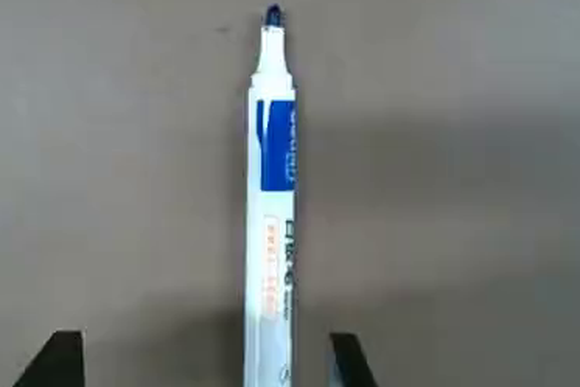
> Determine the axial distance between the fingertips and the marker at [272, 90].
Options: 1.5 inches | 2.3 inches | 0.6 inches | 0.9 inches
1.5 inches
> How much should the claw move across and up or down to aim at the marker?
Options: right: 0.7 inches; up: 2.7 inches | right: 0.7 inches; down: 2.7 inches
right: 0.7 inches; up: 2.7 inches
